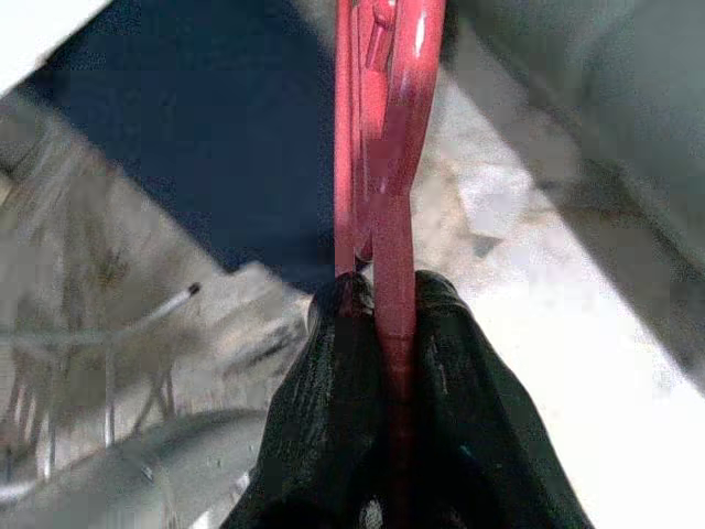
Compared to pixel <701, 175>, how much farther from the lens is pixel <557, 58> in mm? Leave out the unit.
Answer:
120
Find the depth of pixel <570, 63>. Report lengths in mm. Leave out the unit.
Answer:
467
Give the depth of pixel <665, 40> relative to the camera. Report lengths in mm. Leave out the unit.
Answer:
386
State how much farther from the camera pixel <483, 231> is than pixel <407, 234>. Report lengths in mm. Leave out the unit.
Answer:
765
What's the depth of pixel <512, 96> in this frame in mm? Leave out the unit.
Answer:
905
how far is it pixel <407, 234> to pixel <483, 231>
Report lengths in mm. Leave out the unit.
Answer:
802
